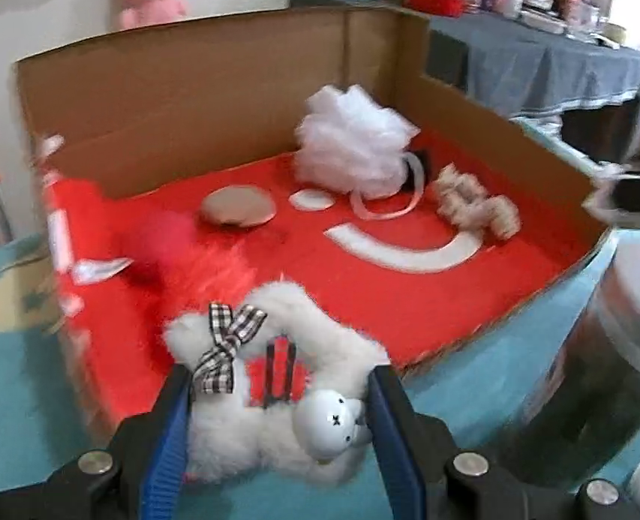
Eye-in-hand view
depth from camera for the cardboard box seen at (199, 93)
Answer:
~34.5 centimetres
depth from camera for pixel (591, 25)
Answer:
~111.4 centimetres
depth from camera for the checked bow seen at (226, 348)
Answer:
~11.5 centimetres
depth from camera for pixel (332, 198)
Answer:
~37.9 centimetres
